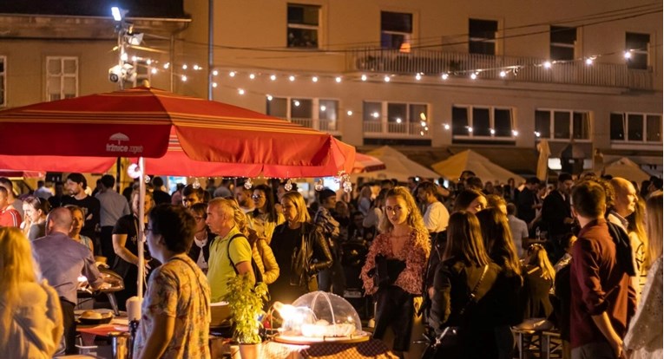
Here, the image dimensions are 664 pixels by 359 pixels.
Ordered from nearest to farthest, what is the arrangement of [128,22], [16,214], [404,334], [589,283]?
[589,283], [404,334], [16,214], [128,22]

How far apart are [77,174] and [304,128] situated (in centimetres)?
690

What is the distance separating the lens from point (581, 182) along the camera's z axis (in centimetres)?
702

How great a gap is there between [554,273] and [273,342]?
3746 millimetres

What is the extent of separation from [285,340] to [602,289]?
261 cm

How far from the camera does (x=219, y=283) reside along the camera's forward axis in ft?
29.1

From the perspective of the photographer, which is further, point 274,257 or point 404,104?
point 404,104

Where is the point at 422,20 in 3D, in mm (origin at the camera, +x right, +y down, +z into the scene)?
(3211, -5665, 35531)

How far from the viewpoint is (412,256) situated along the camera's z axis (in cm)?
941

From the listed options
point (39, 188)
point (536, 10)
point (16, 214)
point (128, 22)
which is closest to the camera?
point (16, 214)

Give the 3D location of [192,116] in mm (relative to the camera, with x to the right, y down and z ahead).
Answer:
(-1055, -475, 7539)

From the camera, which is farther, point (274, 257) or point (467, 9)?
point (467, 9)

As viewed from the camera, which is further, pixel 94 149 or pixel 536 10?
pixel 536 10

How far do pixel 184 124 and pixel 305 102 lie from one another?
87.0 feet

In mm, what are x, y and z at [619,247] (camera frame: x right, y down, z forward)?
(1923, 456, 6688)

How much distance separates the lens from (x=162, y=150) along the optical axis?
7.13m

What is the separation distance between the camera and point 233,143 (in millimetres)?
7527

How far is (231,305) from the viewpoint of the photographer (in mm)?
7785

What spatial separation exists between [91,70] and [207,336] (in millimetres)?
28372

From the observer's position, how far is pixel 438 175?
3042 cm

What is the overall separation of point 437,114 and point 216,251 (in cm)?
2732

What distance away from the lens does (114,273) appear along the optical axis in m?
10.0

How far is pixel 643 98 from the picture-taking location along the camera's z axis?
131 ft
